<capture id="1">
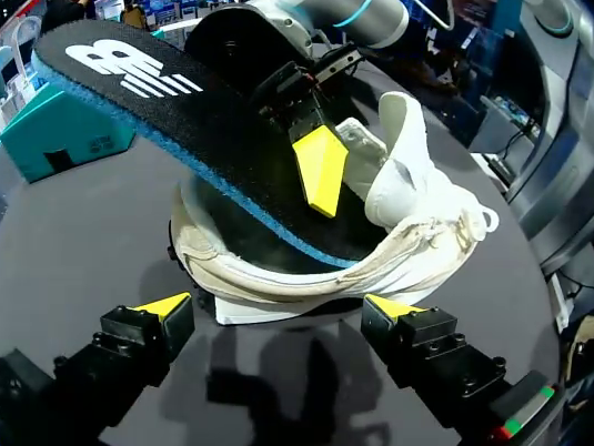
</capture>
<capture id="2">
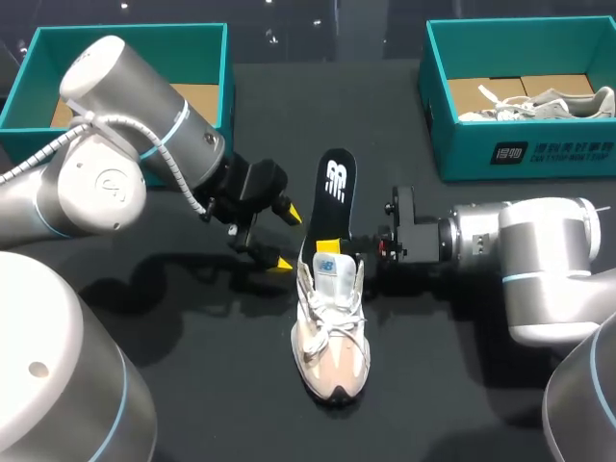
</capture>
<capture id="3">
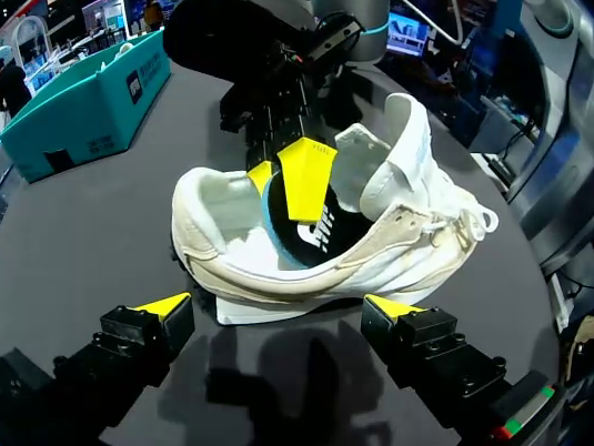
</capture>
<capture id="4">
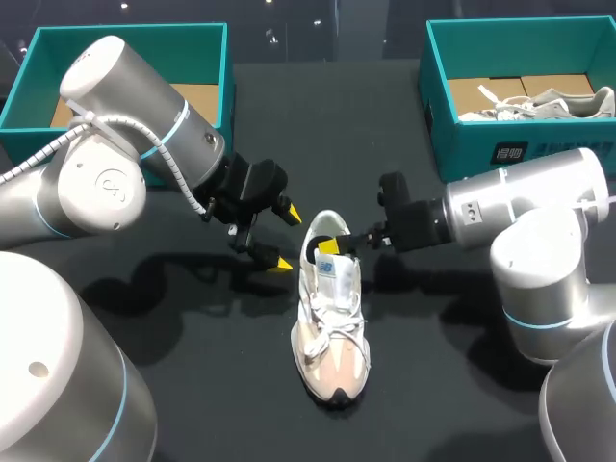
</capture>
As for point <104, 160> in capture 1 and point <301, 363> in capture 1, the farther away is point <104, 160> in capture 1.
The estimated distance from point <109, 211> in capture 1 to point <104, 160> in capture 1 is 126 mm.
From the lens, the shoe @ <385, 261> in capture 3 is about 125 mm away.
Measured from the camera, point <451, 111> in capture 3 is 2216 mm away.
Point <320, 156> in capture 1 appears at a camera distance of 107 mm.
